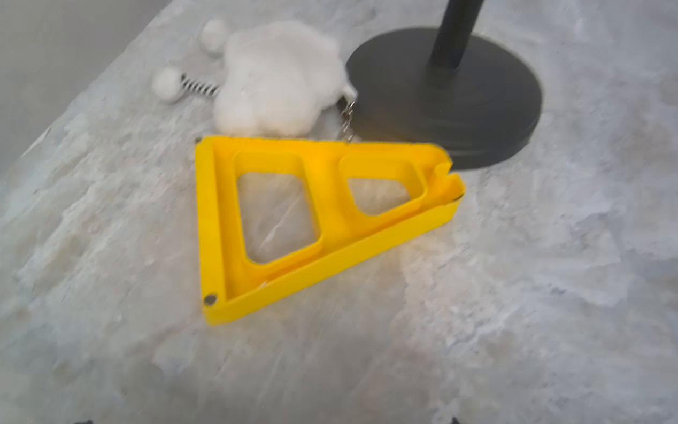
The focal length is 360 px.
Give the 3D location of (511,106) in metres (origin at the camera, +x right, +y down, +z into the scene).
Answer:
(0.088, -0.051, 0.210)

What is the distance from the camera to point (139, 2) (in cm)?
32.0

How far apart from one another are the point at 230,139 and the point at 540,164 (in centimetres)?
15.8

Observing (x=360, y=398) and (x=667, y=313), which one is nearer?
(x=360, y=398)

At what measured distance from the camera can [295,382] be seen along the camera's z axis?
0.13 meters

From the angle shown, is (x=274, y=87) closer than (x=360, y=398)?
No

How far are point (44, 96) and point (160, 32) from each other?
10.1 centimetres

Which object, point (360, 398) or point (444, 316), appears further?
point (444, 316)

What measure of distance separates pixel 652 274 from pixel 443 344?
3.70 inches

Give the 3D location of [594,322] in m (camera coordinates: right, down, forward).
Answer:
(0.096, 0.040, 0.157)

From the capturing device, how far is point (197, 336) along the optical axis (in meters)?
0.14

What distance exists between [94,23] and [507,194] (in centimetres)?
33.1

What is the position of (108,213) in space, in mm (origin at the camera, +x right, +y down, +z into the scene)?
(-116, 1, 163)

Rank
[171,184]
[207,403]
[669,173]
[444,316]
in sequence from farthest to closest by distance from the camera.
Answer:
[669,173]
[171,184]
[444,316]
[207,403]

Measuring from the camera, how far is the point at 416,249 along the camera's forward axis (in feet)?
0.55

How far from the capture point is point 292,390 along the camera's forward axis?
0.421 ft

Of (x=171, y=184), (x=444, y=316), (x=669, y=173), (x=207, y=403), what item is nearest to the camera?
(x=207, y=403)

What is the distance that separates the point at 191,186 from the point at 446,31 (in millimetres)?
159

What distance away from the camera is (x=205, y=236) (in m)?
0.15

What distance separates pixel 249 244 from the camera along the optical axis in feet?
0.52

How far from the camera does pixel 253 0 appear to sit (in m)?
0.30

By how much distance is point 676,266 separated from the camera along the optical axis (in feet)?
0.57

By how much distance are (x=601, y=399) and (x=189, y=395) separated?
144 mm
